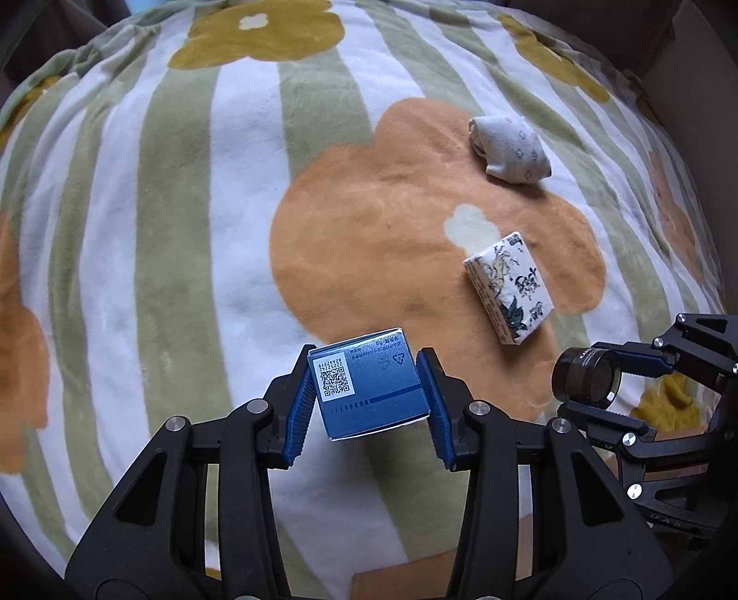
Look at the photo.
Looking at the blue box at pixel (370, 387) and the spot at pixel (359, 162), what sits nearer the lens is the blue box at pixel (370, 387).
In camera coordinates, the spot at pixel (354, 238) has a depth of 190 mm.
A straight line from the spot at pixel (155, 339) to the blue box at pixel (370, 387) would be 158 mm long.
